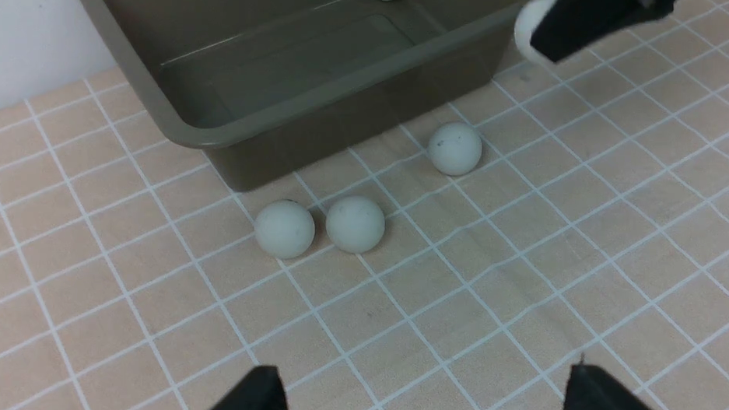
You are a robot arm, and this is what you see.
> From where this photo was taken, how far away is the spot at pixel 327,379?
~42.9 cm
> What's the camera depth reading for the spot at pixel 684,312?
~44.9 cm
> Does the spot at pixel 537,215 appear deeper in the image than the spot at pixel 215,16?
no
